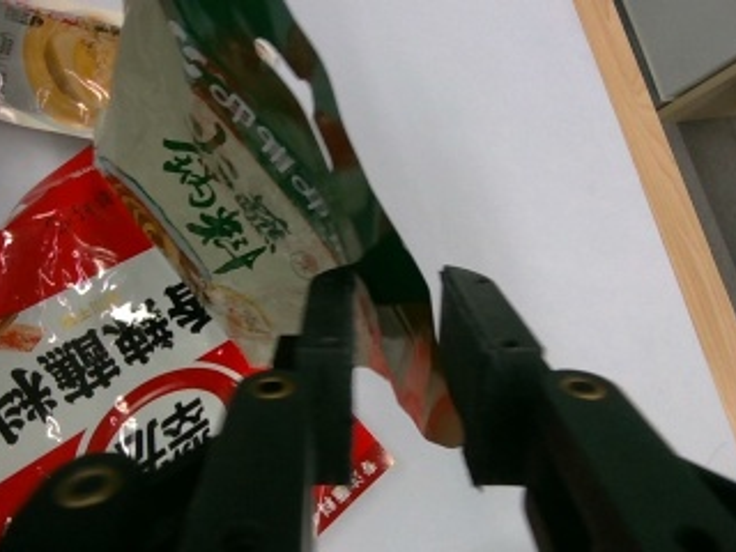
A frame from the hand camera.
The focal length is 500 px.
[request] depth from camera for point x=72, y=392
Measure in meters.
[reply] 0.218 meters
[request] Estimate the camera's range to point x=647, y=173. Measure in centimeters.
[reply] 45.3 centimeters
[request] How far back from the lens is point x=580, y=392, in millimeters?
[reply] 69 millimeters
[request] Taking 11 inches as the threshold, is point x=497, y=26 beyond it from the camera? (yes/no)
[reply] yes
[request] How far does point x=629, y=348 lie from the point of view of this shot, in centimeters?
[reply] 36.5 centimeters
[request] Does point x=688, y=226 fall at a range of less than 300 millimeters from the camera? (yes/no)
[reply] no
